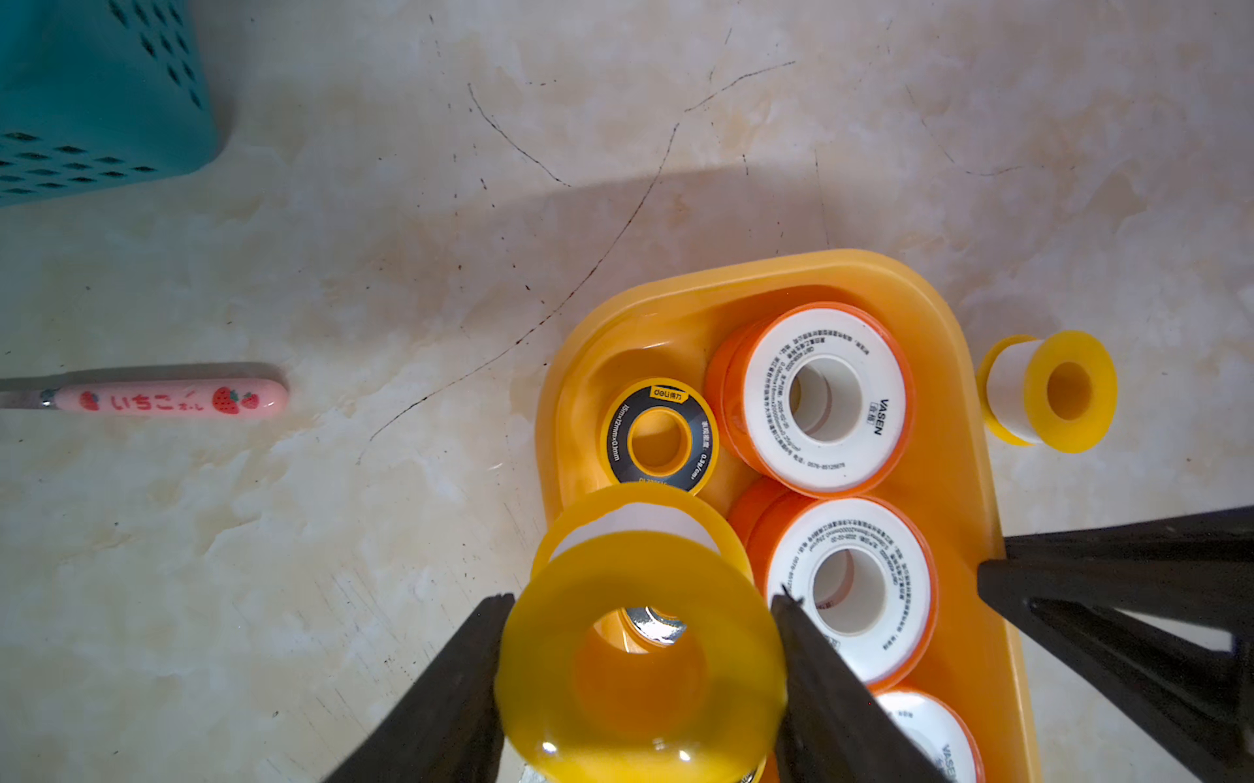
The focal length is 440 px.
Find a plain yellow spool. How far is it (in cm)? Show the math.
Position in the image: (607, 716)
Opposite edges: (500, 657), (782, 657)
Span in the image = 782 - 500 = 282 px
Actual span ~ 5.1 cm
Distance from the camera = focal length * actual span / span in the image = 440 * 5.1 / 282 = 8.0 cm
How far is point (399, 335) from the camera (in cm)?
19.3
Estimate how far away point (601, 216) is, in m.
0.205
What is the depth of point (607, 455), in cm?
18.6
